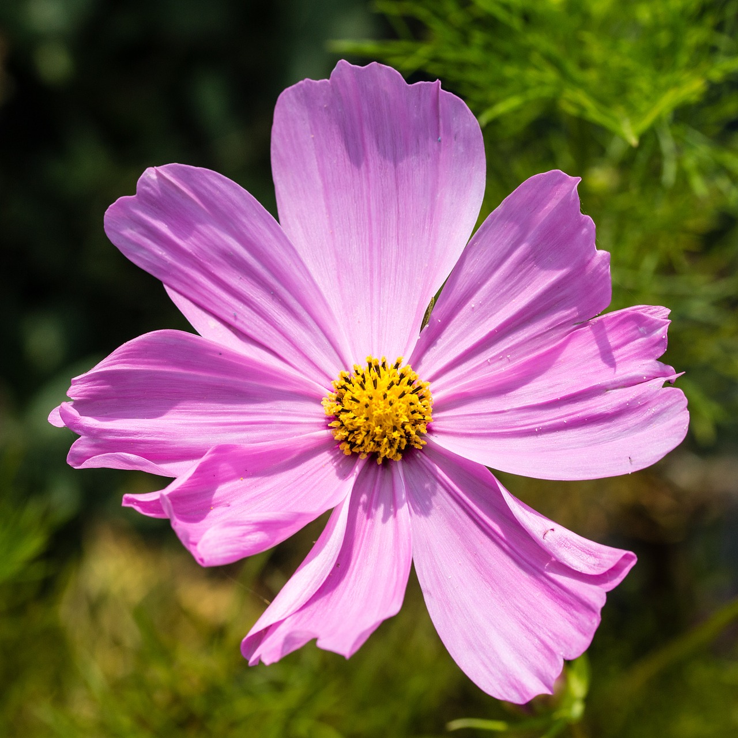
(1) Determine whether the flower at (x=364, y=403) is narrower than 17 centimeters.
Solution: yes
(2) how long is the pink petal at (x=376, y=194)
Solution: 3.4 centimeters
(3) Any idea how wide the pink petal at (x=376, y=194) is?
Solution: 2.4 centimeters
(4) How broad is the yellow disc floret?
Solution: 1.3 centimeters
(5) How far is the flower at (x=364, y=403) from the pink petal at (x=376, y=194)?
Solution: 2.5 centimeters
